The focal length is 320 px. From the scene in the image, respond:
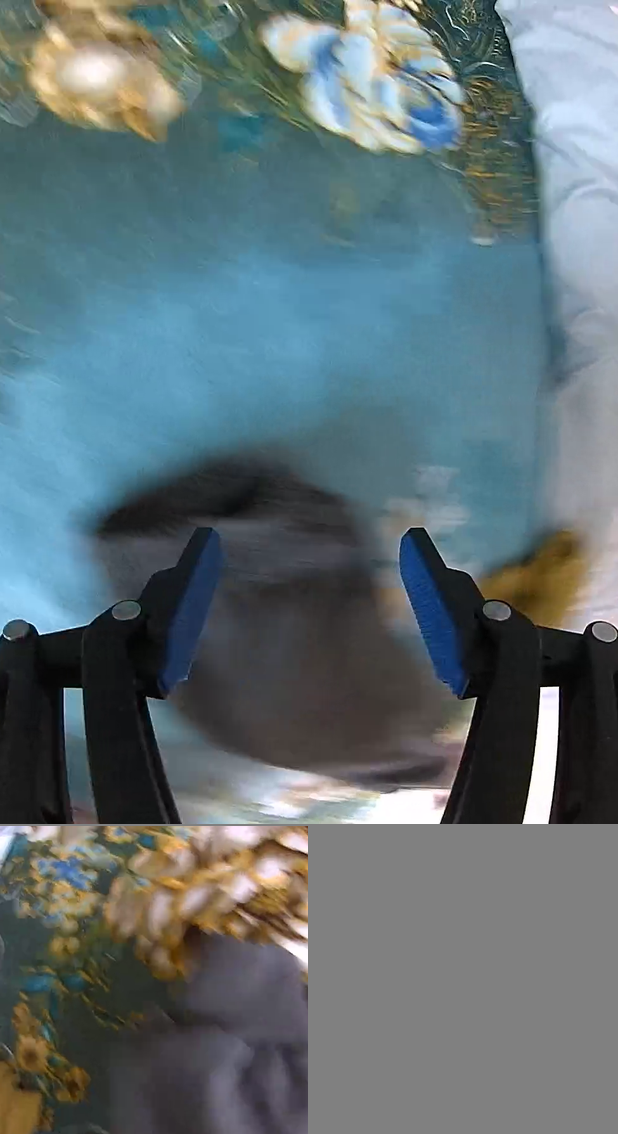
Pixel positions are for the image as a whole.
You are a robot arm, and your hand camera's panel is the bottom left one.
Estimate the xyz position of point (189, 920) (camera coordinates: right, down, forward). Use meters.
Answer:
(0.029, -0.049, 0.254)

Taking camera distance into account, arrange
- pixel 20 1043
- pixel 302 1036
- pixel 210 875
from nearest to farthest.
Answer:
1. pixel 302 1036
2. pixel 210 875
3. pixel 20 1043

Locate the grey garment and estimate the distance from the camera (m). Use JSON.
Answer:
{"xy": [221, 1075], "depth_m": 0.201}

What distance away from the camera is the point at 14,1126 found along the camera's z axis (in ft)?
0.791

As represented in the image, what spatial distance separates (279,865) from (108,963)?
16.8 cm

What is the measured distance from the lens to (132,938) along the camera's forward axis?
27.1cm

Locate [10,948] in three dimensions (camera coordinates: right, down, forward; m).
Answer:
(-0.153, -0.040, 0.323)

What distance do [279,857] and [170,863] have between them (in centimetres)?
9.2

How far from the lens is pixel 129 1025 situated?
0.262 metres

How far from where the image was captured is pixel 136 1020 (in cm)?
26.0

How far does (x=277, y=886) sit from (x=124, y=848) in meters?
0.141

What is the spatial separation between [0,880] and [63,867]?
0.313 feet

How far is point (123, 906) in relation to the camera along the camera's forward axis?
27.8cm

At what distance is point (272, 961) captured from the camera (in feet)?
0.716

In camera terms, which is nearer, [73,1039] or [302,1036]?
[302,1036]

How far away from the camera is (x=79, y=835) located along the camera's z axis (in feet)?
1.009

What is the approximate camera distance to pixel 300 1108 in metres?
0.192
